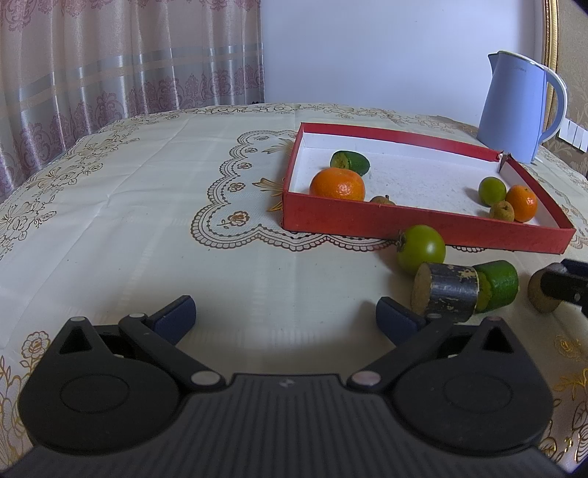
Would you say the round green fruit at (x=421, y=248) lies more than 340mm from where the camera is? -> No
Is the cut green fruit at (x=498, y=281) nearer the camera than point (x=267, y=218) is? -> Yes
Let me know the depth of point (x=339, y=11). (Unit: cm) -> 84.6cm
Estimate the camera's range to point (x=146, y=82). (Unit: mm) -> 737mm
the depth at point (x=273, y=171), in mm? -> 293mm
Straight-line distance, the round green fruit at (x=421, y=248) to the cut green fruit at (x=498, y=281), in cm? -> 5.7cm
